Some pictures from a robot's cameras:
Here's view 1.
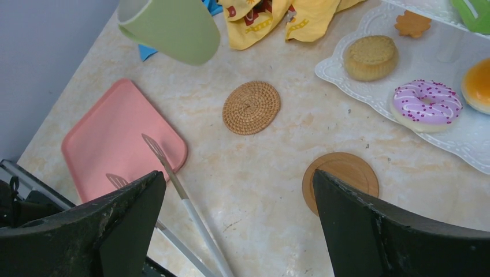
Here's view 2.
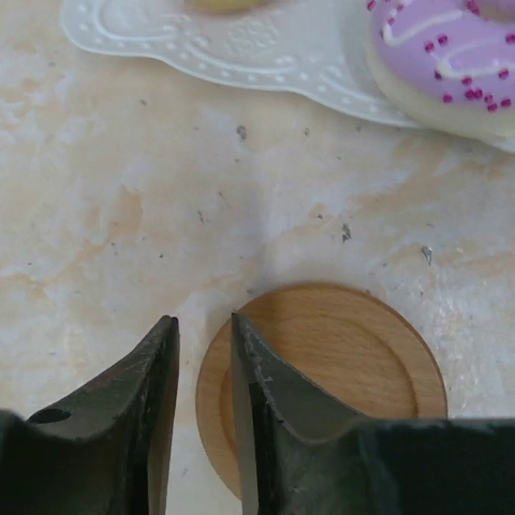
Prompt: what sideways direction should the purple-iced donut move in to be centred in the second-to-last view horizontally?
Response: left

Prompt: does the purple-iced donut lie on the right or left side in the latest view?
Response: right

